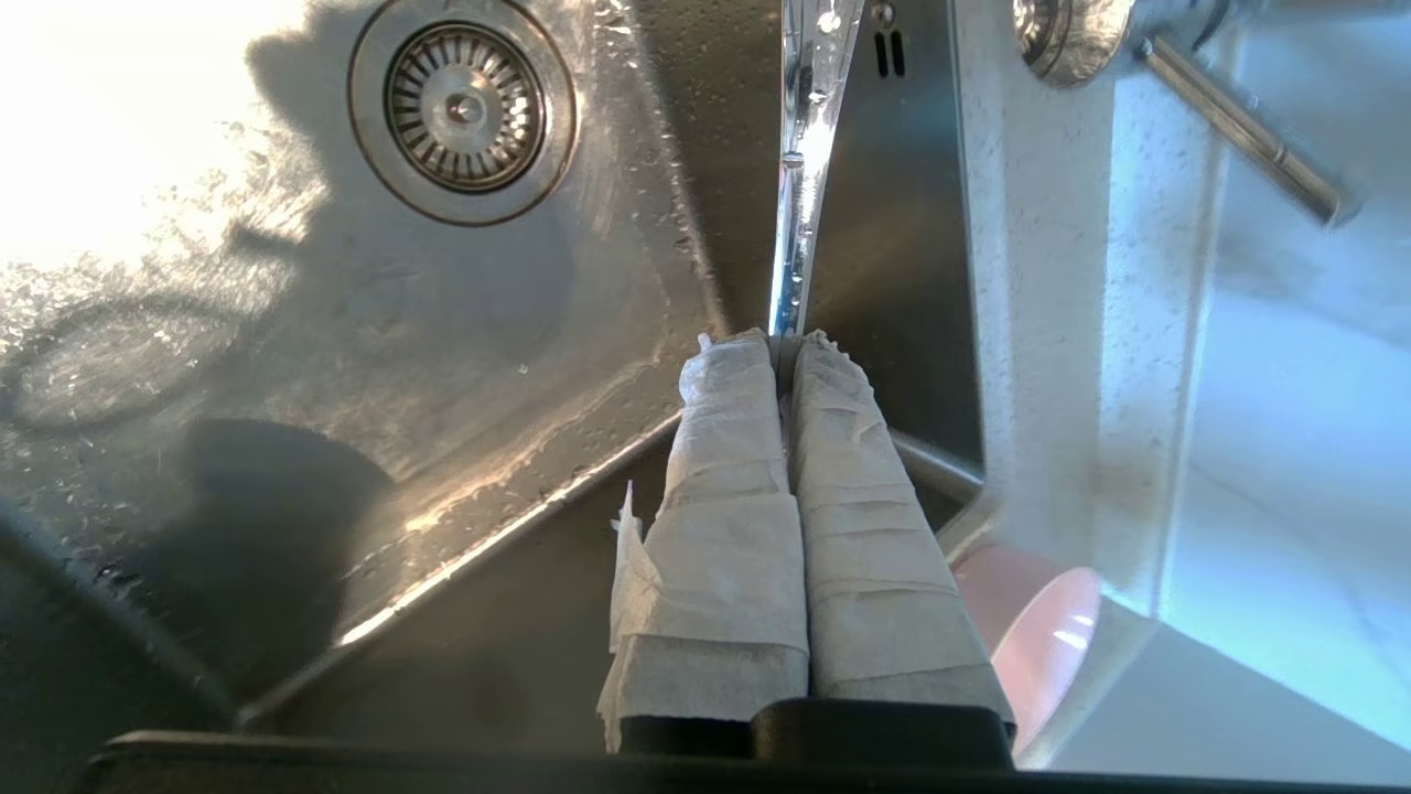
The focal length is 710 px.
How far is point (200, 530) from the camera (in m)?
0.34
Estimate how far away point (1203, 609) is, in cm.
47.6
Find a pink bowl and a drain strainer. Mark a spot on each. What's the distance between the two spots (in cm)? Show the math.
Pink bowl: pixel (1031, 599), depth: about 34.8 cm
Drain strainer: pixel (458, 75), depth: about 36.3 cm
Offset in the image plane: about 39.1 cm
Depth offset = 36.3 - 34.8 = 1.5 cm
Total distance = sqrt(offset in the image plane^2 + depth offset^2) = sqrt(39.1^2 + 1.5^2) = 39.1 cm
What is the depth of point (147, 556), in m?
0.33
